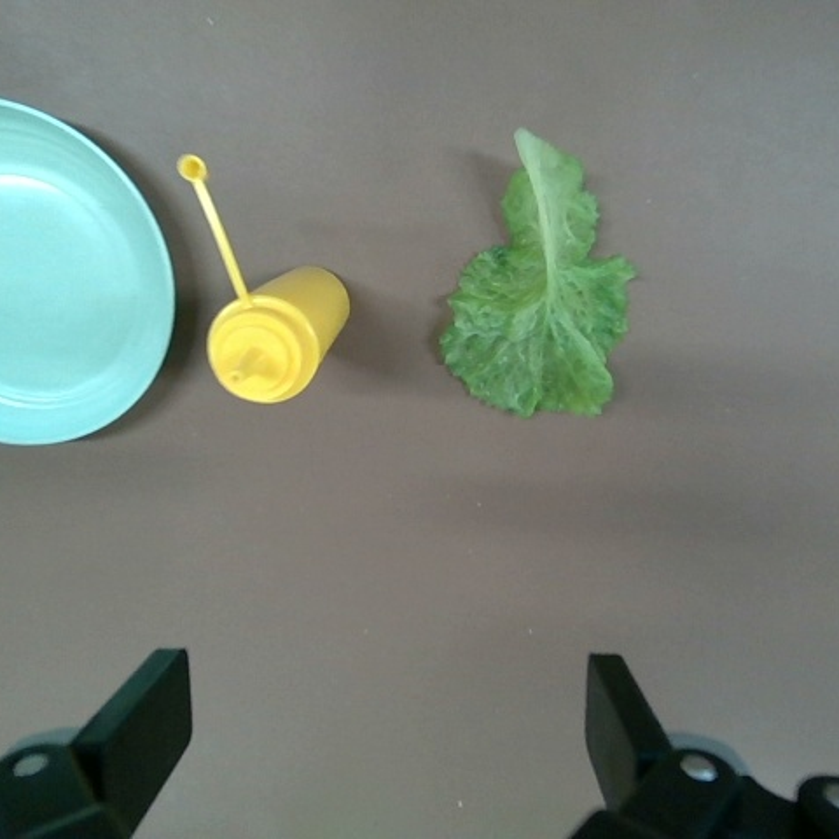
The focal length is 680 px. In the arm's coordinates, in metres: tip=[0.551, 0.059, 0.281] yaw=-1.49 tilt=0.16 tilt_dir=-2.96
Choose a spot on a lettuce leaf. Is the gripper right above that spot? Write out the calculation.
Lettuce leaf: pixel (537, 306)
Spot straight below the gripper: (410, 395)
Error right in the picture ≈ 0.077 m
Error up in the picture ≈ 0.058 m
Picture right, in the arm's axes = (cos(yaw), sin(yaw)) = (cos(-1.49), sin(-1.49)) = (0.081, -0.997)
Picture up, in the arm's axes = (-sin(yaw), cos(yaw)) = (0.997, 0.081)
Move = error right × picture right + error up × picture up = 0.077 × (0.081, -0.997) + 0.058 × (0.997, 0.081) = (0.064, -0.072) m
New position = tip + move = (0.551, 0.059) + (0.064, -0.072) = (0.615, -0.013) m
Length of the move = √(0.064² + (-0.072)²) = 0.096 m
Lined up (within 0.02 m)? 0.096 ≥ 0.02, so no
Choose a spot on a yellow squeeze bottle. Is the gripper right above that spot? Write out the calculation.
Yellow squeeze bottle: pixel (270, 339)
Spot straight below the gripper: (410, 395)
Error right in the picture ≈ -0.054 m
Error up in the picture ≈ 0.060 m
Picture right, in the arm's axes = (cos(yaw), sin(yaw)) = (cos(-1.49), sin(-1.49)) = (0.081, -0.997)
Picture up, in the arm's axes = (-sin(yaw), cos(yaw)) = (0.997, 0.081)
Move = error right × picture right + error up × picture up = -0.054 × (0.081, -0.997) + 0.060 × (0.997, 0.081) = (0.055, 0.059) m
New position = tip + move = (0.551, 0.059) + (0.055, 0.059) = (0.606, 0.118) m
Length of the move = √(0.055² + 0.059²) = 0.081 m
Lined up (within 0.02 m)? 0.081 ≥ 0.02, so no
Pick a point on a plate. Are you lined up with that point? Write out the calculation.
Plate: pixel (25, 287)
Spot straight below the gripper: (410, 395)
Error right in the picture ≈ -0.232 m
Error up in the picture ≈ 0.073 m
Picture right, in the arm's axes = (cos(yaw), sin(yaw)) = (cos(-1.49), sin(-1.49)) = (0.081, -0.997)
Picture up, in the arm's axes = (-sin(yaw), cos(yaw)) = (0.997, 0.081)
Move = error right × picture right + error up × picture up = -0.232 × (0.081, -0.997) + 0.073 × (0.997, 0.081) = (0.054, 0.237) m
New position = tip + move = (0.551, 0.059) + (0.054, 0.237) = (0.605, 0.296) m
Length of the move = √(0.054² + 0.237²) = 0.243 m
Lined up (within 0.02 m)? 0.243 ≥ 0.02, so no
